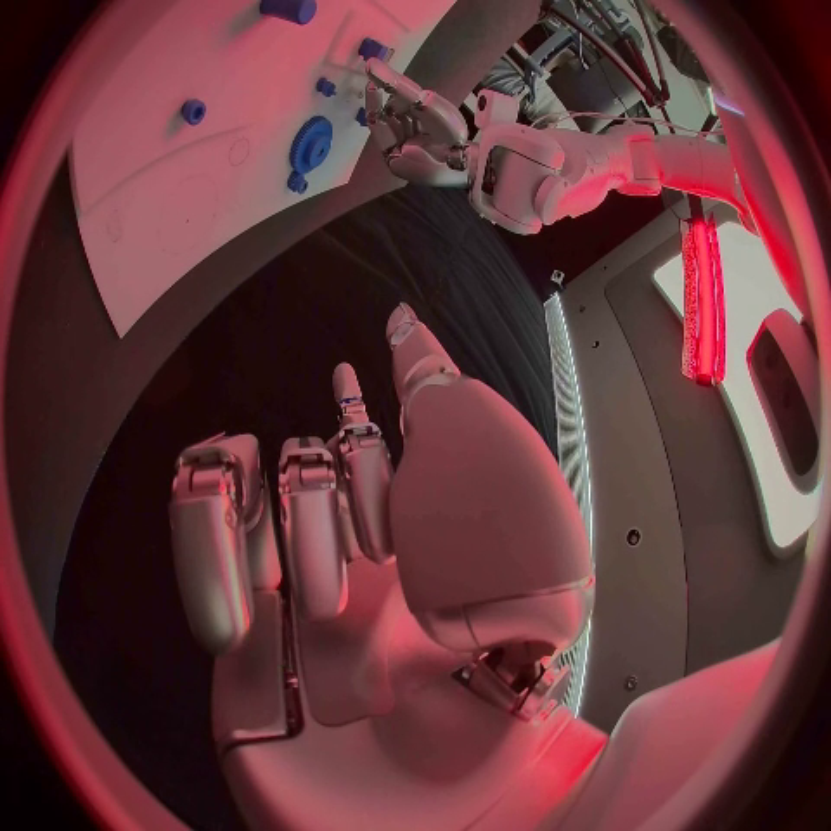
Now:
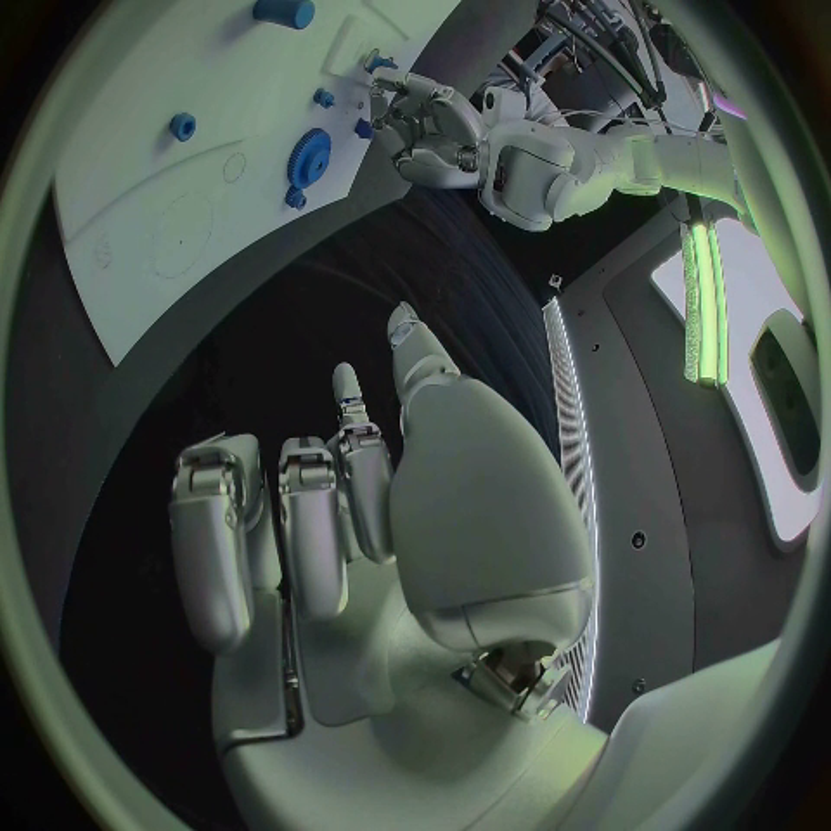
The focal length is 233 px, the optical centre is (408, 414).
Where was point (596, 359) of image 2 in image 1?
[596, 356]
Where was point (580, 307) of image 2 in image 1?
[582, 303]
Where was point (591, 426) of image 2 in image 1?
[589, 424]
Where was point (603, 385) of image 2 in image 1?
[602, 382]
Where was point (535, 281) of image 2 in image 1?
[537, 276]
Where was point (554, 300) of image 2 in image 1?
[556, 295]
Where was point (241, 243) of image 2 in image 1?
[244, 224]
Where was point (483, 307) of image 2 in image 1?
[484, 299]
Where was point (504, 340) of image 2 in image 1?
[504, 333]
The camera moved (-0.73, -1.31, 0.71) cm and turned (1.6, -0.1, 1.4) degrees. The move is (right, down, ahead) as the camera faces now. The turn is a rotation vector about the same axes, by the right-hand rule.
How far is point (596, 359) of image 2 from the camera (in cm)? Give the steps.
Match in image 1: (596, 356)
Lens distortion: too large to triangulate
Depth by eye ≈ 164.5 cm
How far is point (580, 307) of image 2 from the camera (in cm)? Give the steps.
Match in image 1: (582, 303)
Lens distortion: too large to triangulate
Depth by eye ≈ 207.1 cm
